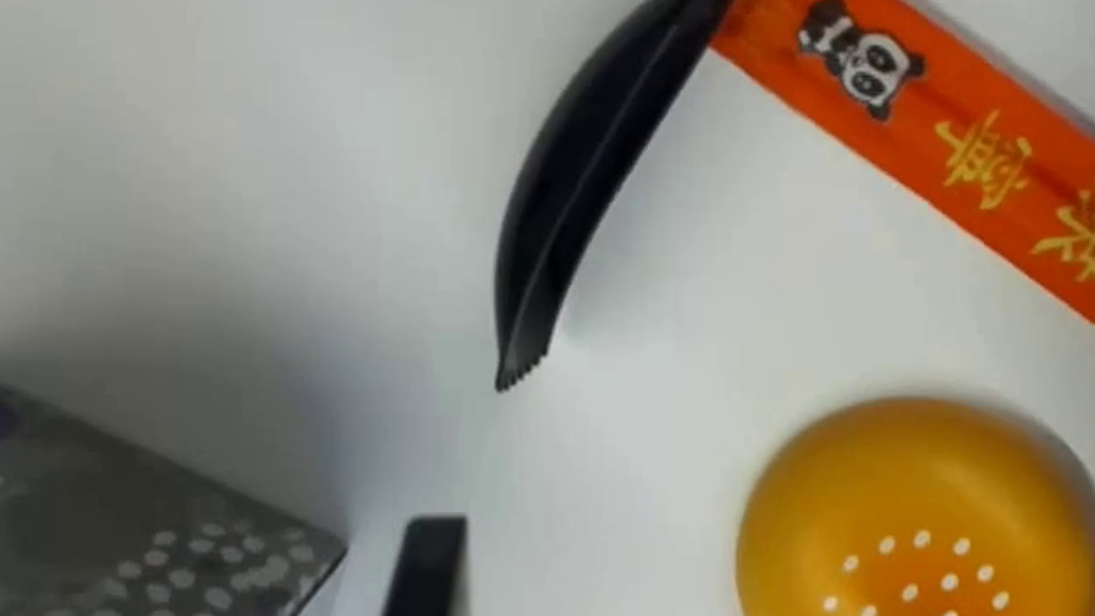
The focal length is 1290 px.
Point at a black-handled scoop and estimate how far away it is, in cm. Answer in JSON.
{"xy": [627, 81], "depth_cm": 23.6}
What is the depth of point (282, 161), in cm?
27.6
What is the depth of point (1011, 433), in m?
0.26
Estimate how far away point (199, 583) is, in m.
0.26
